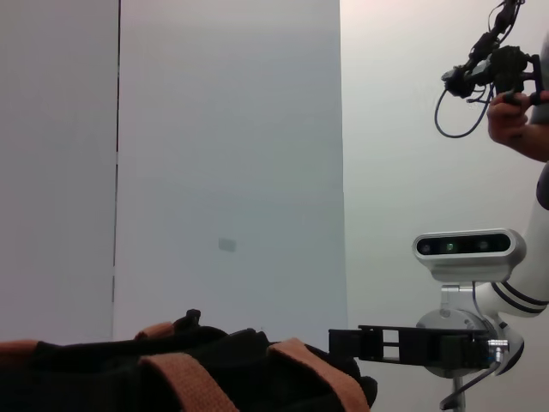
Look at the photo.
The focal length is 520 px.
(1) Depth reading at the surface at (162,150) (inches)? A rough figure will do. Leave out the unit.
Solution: 32
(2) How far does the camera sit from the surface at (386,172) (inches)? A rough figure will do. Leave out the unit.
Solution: 36
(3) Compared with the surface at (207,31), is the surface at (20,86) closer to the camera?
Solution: yes
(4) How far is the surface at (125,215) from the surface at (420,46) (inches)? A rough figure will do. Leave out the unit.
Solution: 23
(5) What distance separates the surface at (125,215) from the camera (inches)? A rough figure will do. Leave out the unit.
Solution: 32
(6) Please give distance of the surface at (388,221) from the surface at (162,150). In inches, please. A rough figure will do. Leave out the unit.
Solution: 16
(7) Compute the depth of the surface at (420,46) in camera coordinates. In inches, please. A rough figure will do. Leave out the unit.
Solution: 36
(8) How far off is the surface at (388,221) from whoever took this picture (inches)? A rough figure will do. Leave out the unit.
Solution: 36
